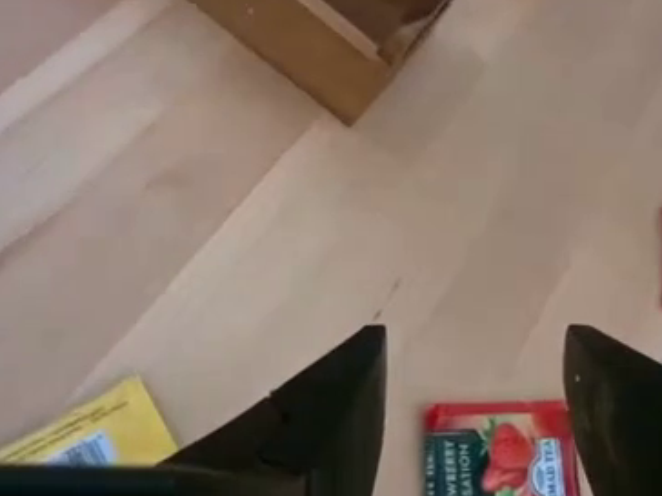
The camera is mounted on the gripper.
Operator: For alignment with the red sachet at (504, 480), would you move the gripper left or right? Answer in a sentence.
Robot: Pretty sure it's right.
Operator: how far up or down should you move the gripper, in its own frame, to line up on the red sachet at (504, 480) in mm? Roughly is fine. Answer in a sentence.
Robot: Go 121 mm down.
Operator: How far does the arm still need to advance before the fingertips are even with the red sachet at (504, 480) in mm? Roughly is fine. Tell me briefly.
Robot: 104 mm along the approach axis.
